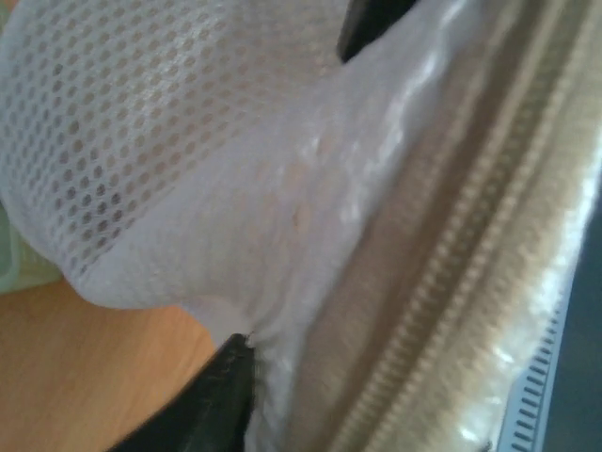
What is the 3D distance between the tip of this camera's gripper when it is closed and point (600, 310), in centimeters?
44.8

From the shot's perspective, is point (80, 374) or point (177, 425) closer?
point (177, 425)

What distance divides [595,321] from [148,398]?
0.467 meters

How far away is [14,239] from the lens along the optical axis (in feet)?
0.941

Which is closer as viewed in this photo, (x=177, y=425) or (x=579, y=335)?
(x=177, y=425)

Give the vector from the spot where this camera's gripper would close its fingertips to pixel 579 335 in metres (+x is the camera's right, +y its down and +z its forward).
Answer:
(0.298, 0.085, 0.291)

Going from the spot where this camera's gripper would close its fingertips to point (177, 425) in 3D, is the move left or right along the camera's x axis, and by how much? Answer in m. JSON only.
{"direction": "left", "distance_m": 0.019}

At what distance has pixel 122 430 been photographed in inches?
13.24

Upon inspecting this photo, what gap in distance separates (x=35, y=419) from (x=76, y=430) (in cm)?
3.8

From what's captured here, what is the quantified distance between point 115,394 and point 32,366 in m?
0.081

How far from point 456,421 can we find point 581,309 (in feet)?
1.463

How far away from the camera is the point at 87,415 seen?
0.336 meters

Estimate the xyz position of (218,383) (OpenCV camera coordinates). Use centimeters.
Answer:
(-1.5, 3.0, 6.8)

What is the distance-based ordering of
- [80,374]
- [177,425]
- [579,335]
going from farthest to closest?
[579,335]
[80,374]
[177,425]

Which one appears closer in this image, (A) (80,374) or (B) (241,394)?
(B) (241,394)

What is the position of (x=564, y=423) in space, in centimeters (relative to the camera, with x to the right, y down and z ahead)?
(26.4, 19.8, 36.2)

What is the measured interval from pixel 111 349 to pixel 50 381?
59mm

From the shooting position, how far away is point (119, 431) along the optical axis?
336 millimetres

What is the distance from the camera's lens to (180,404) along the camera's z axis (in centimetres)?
6.1

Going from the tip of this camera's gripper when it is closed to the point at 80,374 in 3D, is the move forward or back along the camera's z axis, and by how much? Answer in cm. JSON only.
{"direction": "forward", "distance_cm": 24.8}

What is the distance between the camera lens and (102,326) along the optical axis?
14.00 inches

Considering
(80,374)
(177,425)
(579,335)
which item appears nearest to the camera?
(177,425)

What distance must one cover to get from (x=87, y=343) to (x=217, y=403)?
0.351 meters

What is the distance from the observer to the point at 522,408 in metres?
0.363

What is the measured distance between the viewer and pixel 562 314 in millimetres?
392

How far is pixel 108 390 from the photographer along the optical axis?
34.3cm

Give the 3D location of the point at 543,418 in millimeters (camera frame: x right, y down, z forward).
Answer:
(243, 194, 362)
